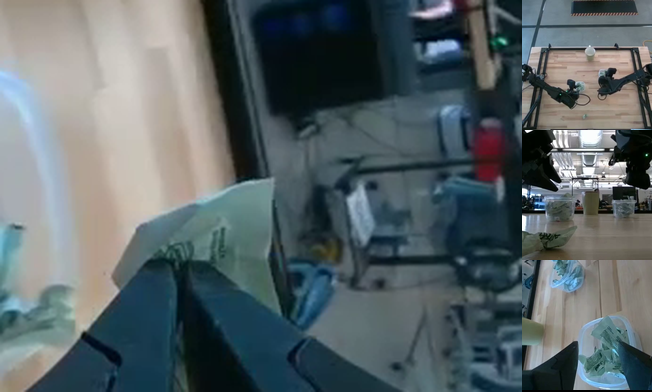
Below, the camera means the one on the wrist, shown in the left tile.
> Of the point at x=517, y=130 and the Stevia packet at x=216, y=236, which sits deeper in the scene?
The point at x=517, y=130.
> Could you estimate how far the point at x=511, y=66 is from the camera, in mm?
3205 mm.
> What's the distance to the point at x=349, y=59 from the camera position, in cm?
266.5 cm.
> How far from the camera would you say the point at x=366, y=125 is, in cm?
395.9 cm.
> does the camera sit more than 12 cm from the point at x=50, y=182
Yep.
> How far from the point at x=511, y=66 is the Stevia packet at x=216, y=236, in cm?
336.7 cm.
